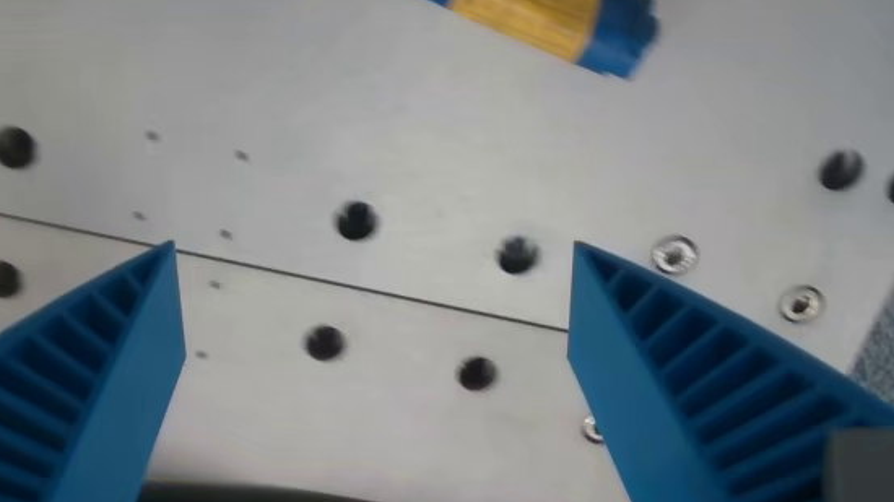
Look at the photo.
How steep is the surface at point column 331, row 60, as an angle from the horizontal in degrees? 0°
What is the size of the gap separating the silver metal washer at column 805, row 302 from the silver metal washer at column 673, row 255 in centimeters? 4.4 cm
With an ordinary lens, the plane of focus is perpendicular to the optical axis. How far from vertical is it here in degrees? 64°
